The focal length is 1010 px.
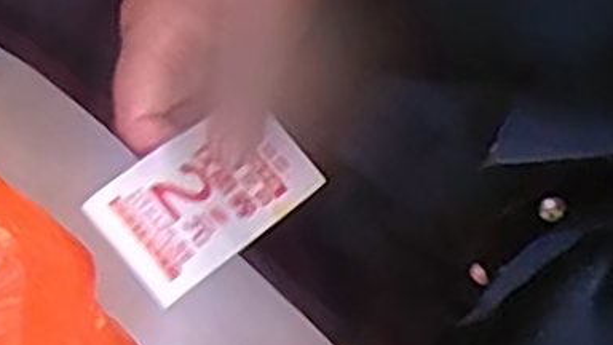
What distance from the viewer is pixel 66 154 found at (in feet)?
1.846

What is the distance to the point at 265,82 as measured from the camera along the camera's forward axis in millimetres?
393

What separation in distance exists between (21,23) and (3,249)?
0.756ft

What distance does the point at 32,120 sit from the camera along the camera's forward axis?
0.565 m

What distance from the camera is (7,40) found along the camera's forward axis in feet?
1.814

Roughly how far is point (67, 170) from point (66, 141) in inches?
0.76

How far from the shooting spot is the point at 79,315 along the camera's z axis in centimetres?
35.0

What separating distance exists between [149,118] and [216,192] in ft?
0.126

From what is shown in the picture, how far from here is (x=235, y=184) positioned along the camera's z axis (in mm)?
395

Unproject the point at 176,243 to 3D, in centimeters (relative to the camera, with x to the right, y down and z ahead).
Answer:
(-4.8, 2.6, 37.2)

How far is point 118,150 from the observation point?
57.8 cm

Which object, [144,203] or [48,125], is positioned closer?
[144,203]

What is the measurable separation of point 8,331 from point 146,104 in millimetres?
112

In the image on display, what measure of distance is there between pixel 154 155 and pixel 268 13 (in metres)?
0.069

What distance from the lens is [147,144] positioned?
38.6 centimetres

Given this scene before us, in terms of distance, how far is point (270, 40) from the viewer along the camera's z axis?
1.265 feet

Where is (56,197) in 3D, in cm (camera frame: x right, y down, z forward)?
(-13.5, 1.3, 54.2)

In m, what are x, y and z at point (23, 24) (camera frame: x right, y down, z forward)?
(-0.147, -0.077, 0.515)

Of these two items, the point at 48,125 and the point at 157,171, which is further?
the point at 48,125

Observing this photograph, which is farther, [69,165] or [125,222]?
[69,165]

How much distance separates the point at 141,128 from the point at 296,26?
7.1 cm
